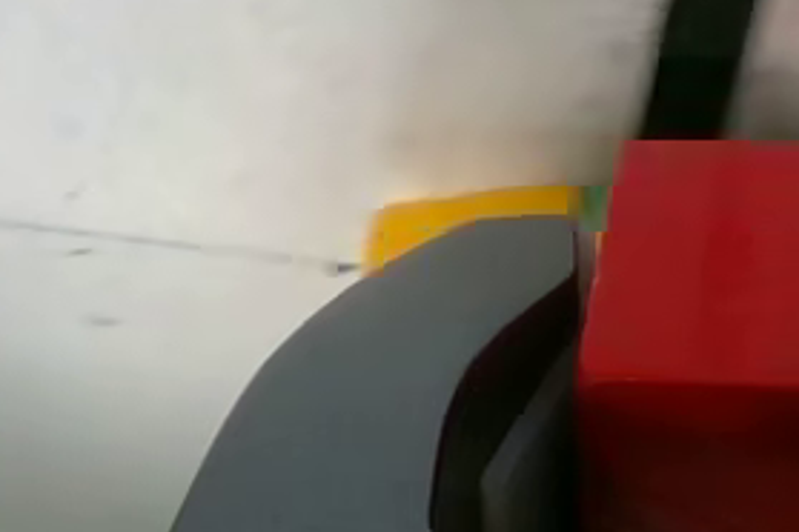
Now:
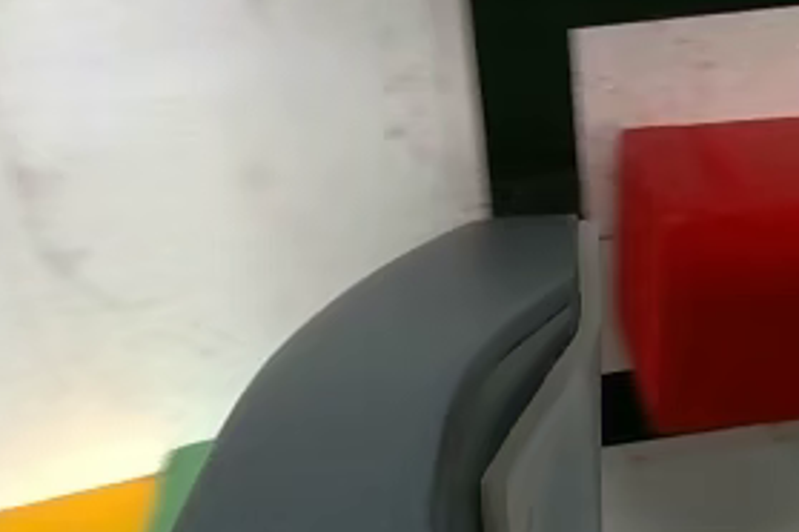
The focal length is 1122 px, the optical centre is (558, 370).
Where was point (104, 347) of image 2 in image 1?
[233, 50]
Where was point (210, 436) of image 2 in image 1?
[310, 172]
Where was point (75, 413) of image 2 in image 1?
[183, 111]
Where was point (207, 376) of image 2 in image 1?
[327, 109]
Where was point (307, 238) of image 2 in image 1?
out of view
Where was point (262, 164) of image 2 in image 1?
out of view
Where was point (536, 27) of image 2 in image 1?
out of view
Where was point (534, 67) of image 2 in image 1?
out of view
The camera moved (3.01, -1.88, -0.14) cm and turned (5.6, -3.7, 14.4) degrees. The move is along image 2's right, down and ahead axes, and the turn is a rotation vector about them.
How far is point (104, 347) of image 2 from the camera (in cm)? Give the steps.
Same point in image 1: (233, 50)
Lens distortion: small
Corrected for the turn = (233, 50) rotated by (-5.6, 3.7, -14.4) degrees = (262, 247)
Disparity in x = 262 - 104 = 158 px
Pixels from centre = 262 - 558 = -296 px
Depth = (focal length * move right - pixels from centre * move ahead) / disparity = (1122 * 3.01 - (-296) * (-0.14)) / 158 = (3377.22 - 41.44) / 158 = 3335.78 / 158 = 21.1 cm
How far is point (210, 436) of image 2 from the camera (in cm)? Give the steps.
Same point in image 1: (310, 172)
Lens distortion: small
Corrected for the turn = (310, 172) rotated by (-5.6, 3.7, -14.4) degrees = (360, 341)
Disparity in x = 360 - 210 = 150 px
Pixels from centre = 360 - 558 = -198 px
Depth = (focal length * move right - pixels from centre * move ahead) / disparity = (1122 * 3.01 - (-198) * (-0.14)) / 150 = (3377.22 - 27.72) / 150 = 3349.5 / 150 = 22.3 cm
